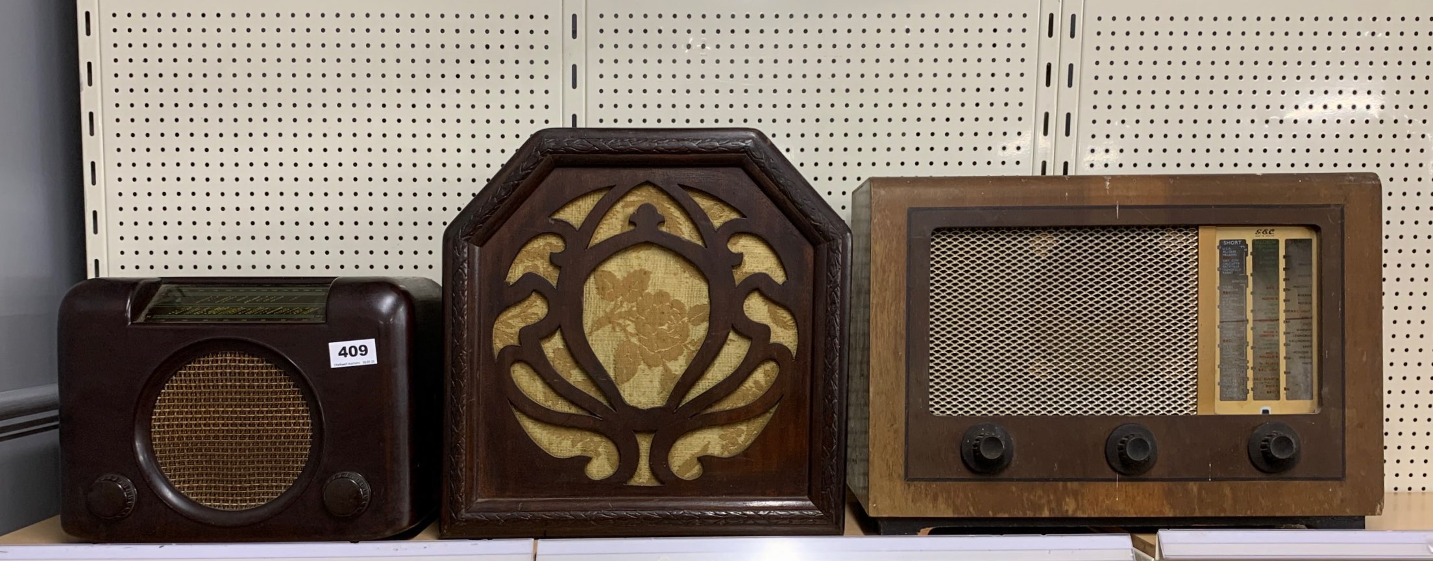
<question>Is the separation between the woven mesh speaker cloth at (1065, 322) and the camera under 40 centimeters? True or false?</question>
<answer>false</answer>
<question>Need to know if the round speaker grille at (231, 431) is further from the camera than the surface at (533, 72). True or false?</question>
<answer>false</answer>
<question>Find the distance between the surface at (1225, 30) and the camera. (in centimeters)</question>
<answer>91.1 centimeters</answer>
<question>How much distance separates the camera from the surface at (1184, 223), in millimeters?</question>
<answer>710 millimeters</answer>
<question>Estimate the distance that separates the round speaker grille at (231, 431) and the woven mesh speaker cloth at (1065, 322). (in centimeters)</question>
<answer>66.1 centimeters</answer>
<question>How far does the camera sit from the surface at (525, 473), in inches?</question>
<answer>27.9 inches</answer>
